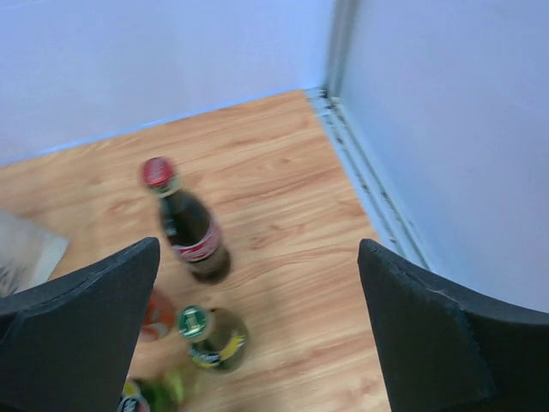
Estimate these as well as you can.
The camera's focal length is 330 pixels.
If I wanted my jaws lined up with the cola bottle at pixel (193,232), how far would I slide sideways?
Answer: 70 millimeters to the left.
How far must the jaws travel forward to reach the level of the cola bottle at pixel (193,232)?
Answer: Approximately 108 millimeters.
